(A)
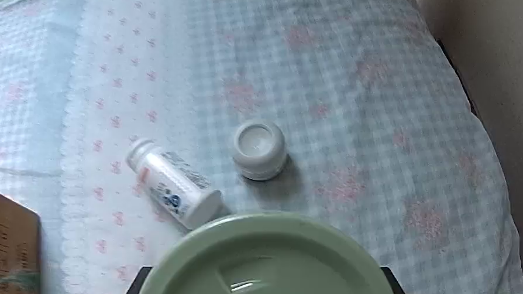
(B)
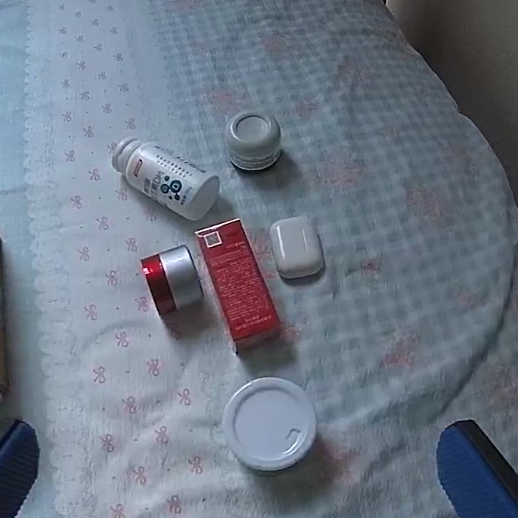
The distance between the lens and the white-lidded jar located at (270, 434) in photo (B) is 12.9 inches.
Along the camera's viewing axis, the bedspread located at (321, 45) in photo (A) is 17.0 inches out.
